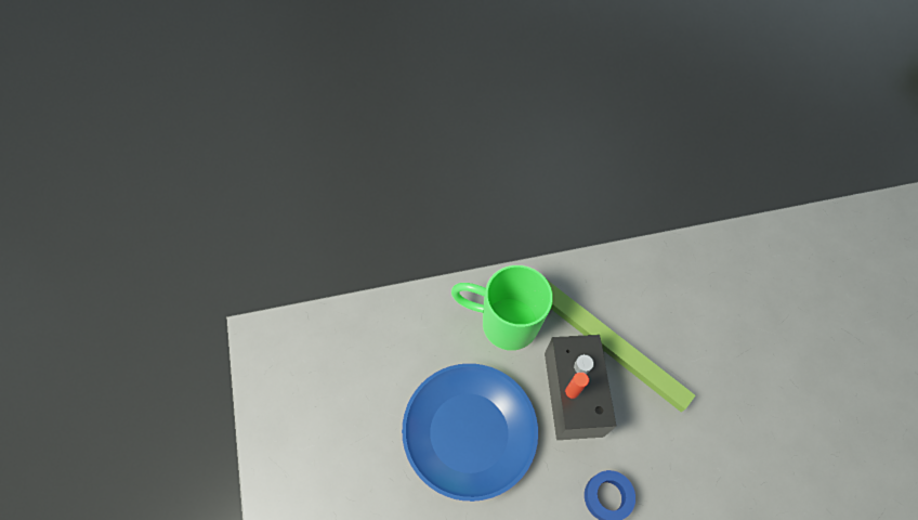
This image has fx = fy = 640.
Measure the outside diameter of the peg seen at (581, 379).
15 mm
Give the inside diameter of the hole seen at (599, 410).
9 mm
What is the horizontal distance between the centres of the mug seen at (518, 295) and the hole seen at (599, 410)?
152 mm
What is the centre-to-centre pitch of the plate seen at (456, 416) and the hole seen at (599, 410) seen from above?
142 mm
